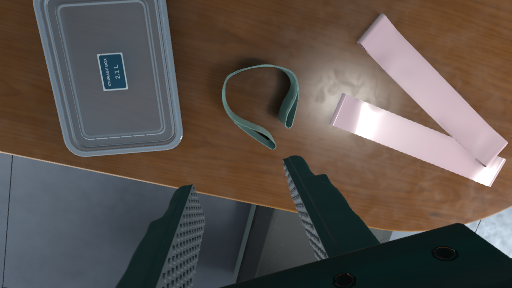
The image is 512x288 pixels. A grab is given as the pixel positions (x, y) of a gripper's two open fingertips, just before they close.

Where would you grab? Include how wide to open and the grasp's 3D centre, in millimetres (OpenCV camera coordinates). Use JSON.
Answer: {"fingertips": [[277, 96], [303, 92]], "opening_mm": 37, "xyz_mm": [48, -70, 454]}

